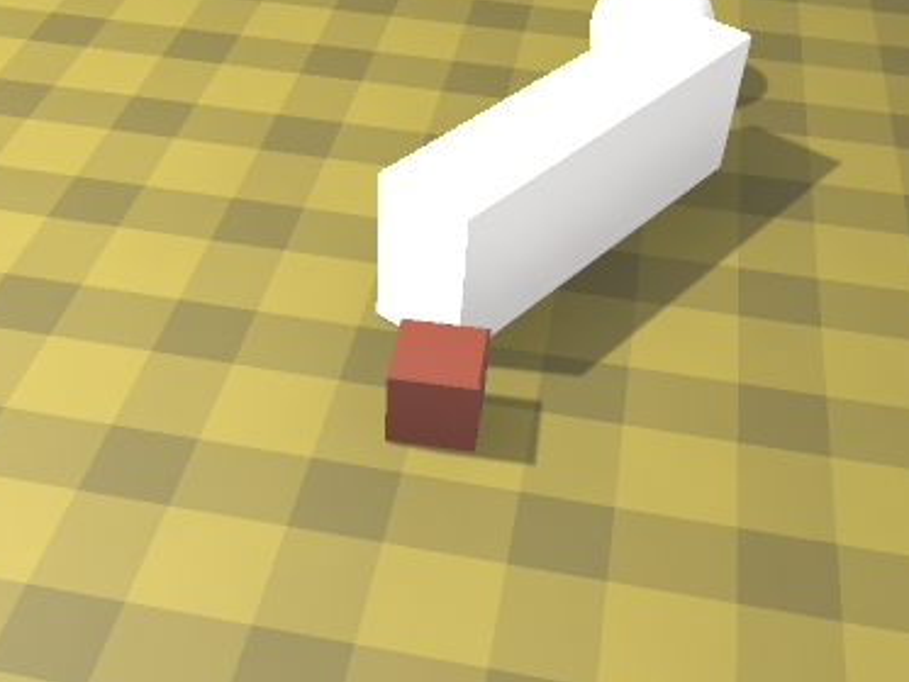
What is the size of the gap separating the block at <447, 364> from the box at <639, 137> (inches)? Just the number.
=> 0.4
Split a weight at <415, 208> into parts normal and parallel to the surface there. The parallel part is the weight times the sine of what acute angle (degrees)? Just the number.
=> 89
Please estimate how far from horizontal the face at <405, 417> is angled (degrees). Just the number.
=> 90
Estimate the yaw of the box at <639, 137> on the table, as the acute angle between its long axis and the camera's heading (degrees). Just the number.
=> 38
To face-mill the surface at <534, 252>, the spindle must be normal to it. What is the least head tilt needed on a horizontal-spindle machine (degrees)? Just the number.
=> 0
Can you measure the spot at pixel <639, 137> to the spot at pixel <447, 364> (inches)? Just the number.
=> 4.0
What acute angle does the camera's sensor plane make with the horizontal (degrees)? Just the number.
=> 50
